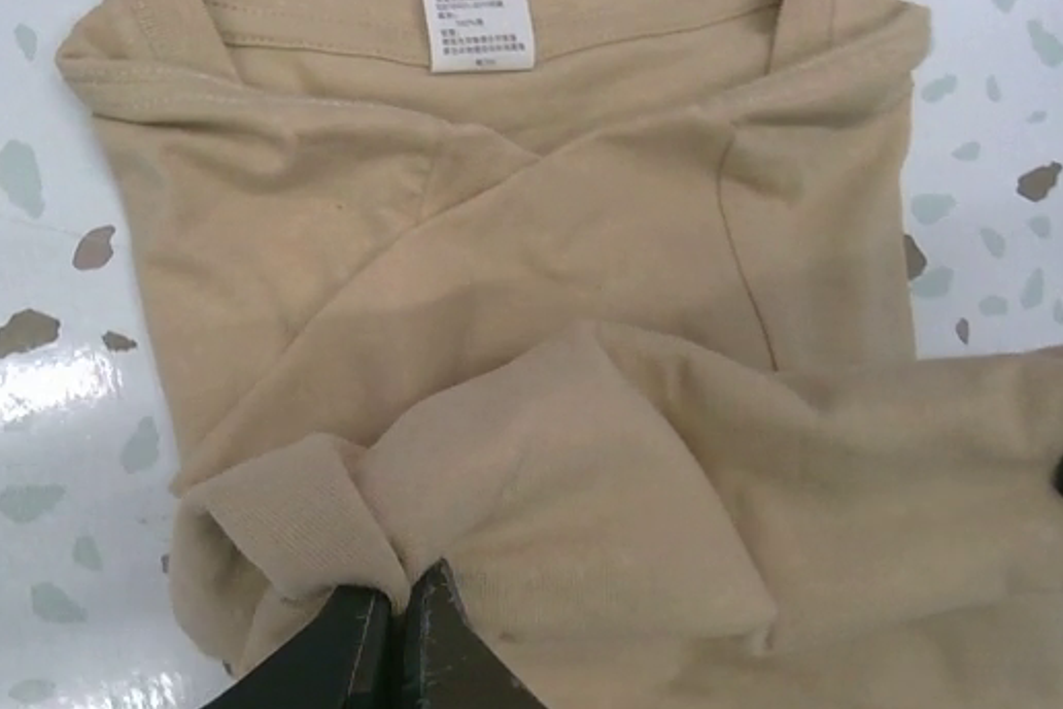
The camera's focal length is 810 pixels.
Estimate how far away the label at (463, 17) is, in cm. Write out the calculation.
Real size ~ 3.1 cm
Endpoints: (426, 21), (529, 12)
Apparent size = sqrt((529 - 426)**2 + (21 - 12)**2) = 103 px
Distance from the camera = focal length * real size / apparent size = 810 * 3.1 / 103 = 24.4 cm
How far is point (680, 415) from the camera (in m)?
0.189
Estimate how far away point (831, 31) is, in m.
0.242
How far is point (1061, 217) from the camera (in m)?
0.276
